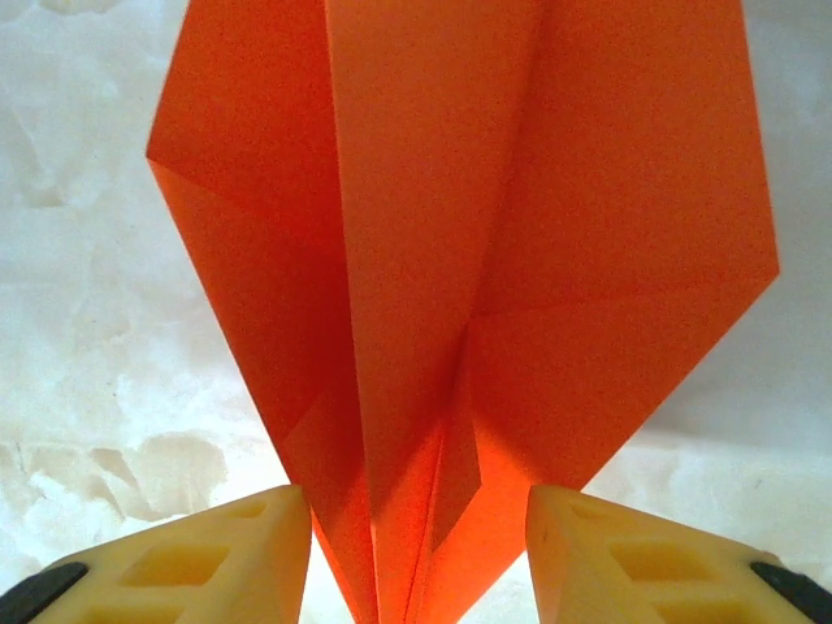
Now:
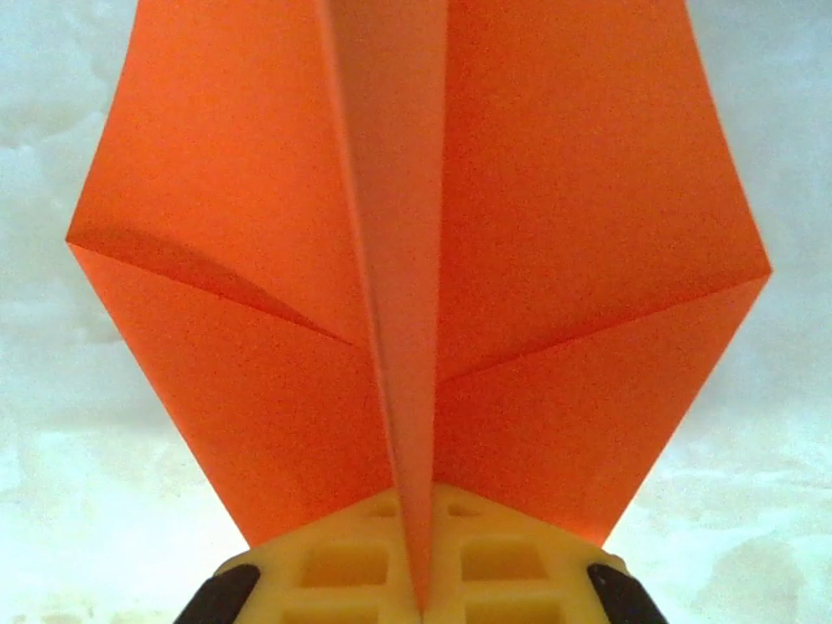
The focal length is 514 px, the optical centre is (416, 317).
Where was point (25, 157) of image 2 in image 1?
out of view
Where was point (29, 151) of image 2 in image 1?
out of view
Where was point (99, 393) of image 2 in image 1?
[31, 252]
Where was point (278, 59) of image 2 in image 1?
out of view
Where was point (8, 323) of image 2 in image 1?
out of view
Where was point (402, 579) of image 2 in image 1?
on the gripper
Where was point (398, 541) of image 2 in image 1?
on the gripper
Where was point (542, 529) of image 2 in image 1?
on the gripper
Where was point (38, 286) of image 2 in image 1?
out of view
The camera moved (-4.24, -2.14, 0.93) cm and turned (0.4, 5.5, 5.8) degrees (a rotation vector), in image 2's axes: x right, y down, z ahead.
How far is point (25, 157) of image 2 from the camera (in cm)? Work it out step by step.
Match in image 1: out of view, so can't triangulate
Depth: about 10.1 cm
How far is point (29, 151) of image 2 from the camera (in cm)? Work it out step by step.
Match in image 1: out of view, so can't triangulate
Depth: about 10.0 cm
